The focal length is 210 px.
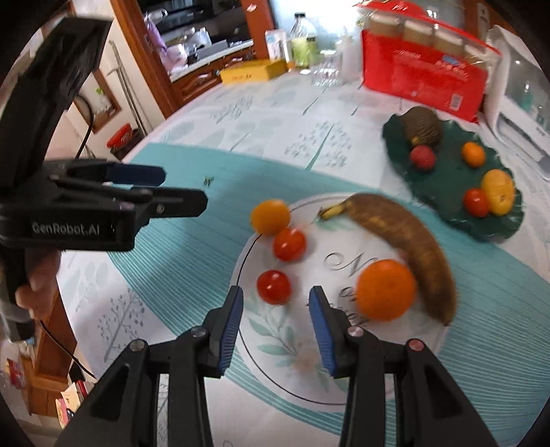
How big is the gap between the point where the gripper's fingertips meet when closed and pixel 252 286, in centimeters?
5.6

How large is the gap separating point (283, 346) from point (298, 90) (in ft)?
1.574

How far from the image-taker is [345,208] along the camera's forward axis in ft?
0.598

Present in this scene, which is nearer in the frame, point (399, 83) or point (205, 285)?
point (205, 285)

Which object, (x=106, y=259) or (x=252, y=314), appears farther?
(x=106, y=259)

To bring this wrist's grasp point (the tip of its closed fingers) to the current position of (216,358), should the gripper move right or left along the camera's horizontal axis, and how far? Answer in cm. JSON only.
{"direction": "left", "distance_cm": 2.3}

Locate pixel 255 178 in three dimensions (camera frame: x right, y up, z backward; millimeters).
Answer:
(-25, 71, -249)

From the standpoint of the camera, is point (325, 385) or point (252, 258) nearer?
point (325, 385)

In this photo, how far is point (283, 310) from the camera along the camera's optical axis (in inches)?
6.46

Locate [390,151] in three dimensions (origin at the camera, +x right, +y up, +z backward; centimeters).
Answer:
(13.4, 9.9, -20.4)

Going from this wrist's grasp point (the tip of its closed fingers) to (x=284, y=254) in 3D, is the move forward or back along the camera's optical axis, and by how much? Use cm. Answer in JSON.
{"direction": "forward", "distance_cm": 4.1}

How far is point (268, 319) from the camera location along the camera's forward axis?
0.162 m

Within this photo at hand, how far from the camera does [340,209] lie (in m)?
0.186

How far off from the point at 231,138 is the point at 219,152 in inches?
1.45

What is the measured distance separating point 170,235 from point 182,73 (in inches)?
54.05

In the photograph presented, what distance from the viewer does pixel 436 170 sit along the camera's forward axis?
20.0 centimetres

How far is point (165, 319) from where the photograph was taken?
175 millimetres

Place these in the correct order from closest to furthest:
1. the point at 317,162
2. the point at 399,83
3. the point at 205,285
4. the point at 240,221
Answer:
1. the point at 205,285
2. the point at 240,221
3. the point at 317,162
4. the point at 399,83

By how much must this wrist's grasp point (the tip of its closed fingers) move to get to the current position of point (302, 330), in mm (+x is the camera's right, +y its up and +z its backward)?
(20, -37, -24)

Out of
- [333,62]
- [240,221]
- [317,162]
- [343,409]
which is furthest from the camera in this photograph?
[333,62]

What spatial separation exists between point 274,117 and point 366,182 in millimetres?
210

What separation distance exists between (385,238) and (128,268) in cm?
28.9

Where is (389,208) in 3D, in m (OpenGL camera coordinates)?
(0.096, 0.023, -0.157)

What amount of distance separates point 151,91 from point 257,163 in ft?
4.022

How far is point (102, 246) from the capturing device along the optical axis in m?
0.067

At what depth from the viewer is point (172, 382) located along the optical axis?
0.049 m

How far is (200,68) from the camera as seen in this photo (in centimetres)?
106.0
